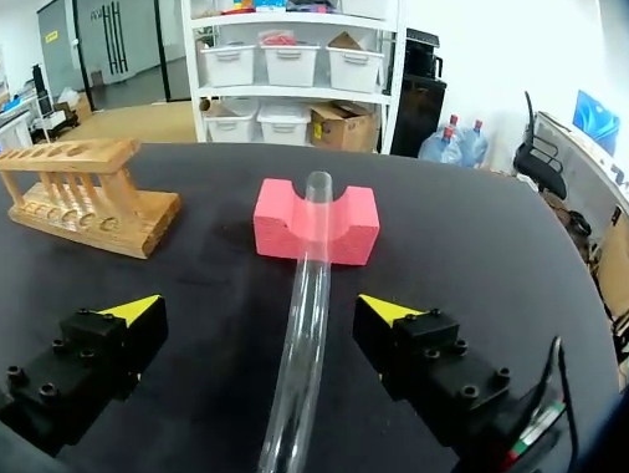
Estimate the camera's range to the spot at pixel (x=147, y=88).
98.4 in
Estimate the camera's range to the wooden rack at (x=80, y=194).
7.0 in
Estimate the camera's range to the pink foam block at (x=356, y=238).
6.7 in
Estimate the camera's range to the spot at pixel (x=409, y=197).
10.2 in
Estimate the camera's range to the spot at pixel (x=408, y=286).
7.0 in
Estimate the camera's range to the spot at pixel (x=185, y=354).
4.9 in
